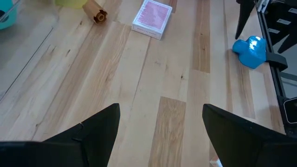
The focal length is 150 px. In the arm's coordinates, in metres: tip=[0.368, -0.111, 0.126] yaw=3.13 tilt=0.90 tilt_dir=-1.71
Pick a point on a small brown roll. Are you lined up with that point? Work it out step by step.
Small brown roll: at (96, 11)
Where the gripper would land, going straight down: (142, 144)
Gap right in the image ≈ -0.101 m
Gap up in the image ≈ 0.235 m
Image right, in the arm's axes = (cos(yaw), sin(yaw)) = (cos(3.13), sin(3.13)) = (-1.000, 0.012)
Image up, in the arm's axes = (-sin(yaw), cos(yaw)) = (-0.012, -1.000)
Move = gap right × image right + gap up × image up = -0.101 × (-1.000, 0.012) + 0.235 × (-0.012, -1.000) = (0.098, -0.236) m
Goal = tip + move = (0.368, -0.111) + (0.098, -0.236) = (0.466, -0.347) m
Length of the move = √(0.098² + (-0.236)²) = 0.256 m
Lined up (within 0.02 m)? 0.256 ≥ 0.02, so no
